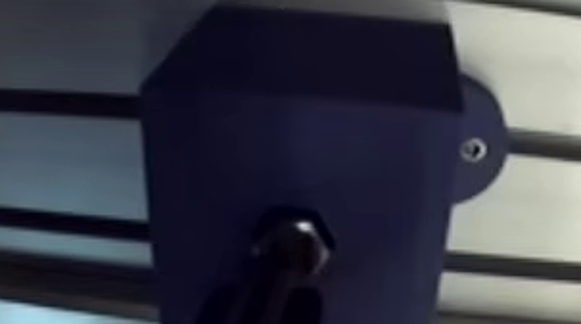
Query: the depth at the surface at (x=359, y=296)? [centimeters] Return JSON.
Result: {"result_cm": 18.4}
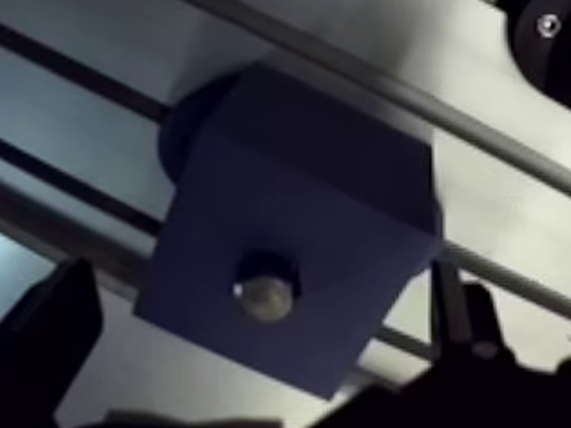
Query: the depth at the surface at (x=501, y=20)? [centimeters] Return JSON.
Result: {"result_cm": 23.1}
